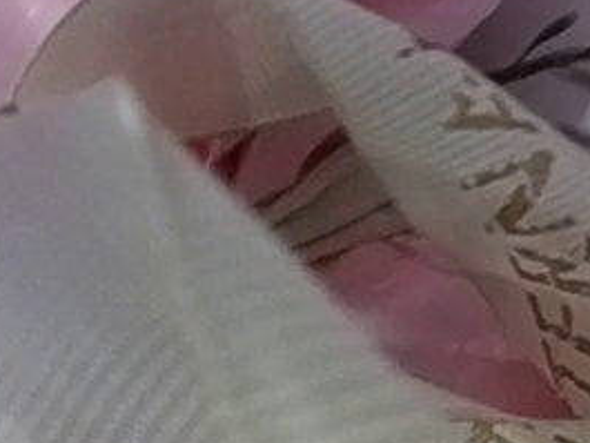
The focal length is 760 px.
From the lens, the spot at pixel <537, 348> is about 11 centimeters away.
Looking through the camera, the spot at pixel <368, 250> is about 12 centimeters away.
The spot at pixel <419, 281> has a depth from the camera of 12 centimeters.
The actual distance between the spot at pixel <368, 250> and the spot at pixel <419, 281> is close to 1 centimeter.
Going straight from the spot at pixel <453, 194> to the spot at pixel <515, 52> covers 3 centimeters.
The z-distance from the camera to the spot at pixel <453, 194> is 10 centimeters.
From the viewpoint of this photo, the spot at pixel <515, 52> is 12 centimeters away.
